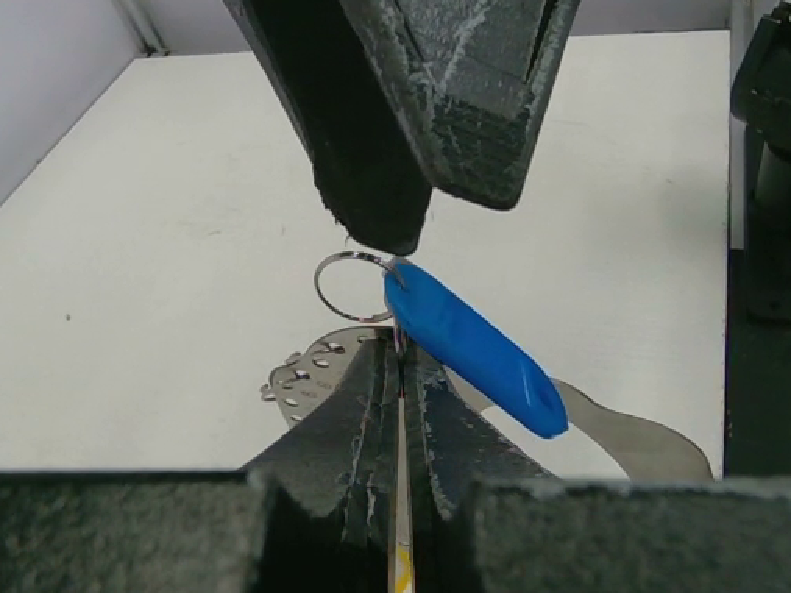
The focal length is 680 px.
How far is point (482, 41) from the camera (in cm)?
9.0
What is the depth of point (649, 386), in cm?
40.6
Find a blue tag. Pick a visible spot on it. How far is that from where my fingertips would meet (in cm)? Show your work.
Where the fingertips would meet: at (402, 355), depth ~ 14.9 cm
Blue tag: at (440, 320), depth ~ 12.5 cm
Ahead = object depth - fingertip depth = 12.5 - 14.9 = -2.4 cm
Right of the fingertips ~ 0.7 cm
Down from the fingertips ~ -0.9 cm
Straight-line distance = sqrt(ahead**2 + right**2 + down**2) = sqrt((-2.4)**2 + 0.7**2 + (-0.9)**2) = 2.7 cm
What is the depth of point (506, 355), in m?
0.13
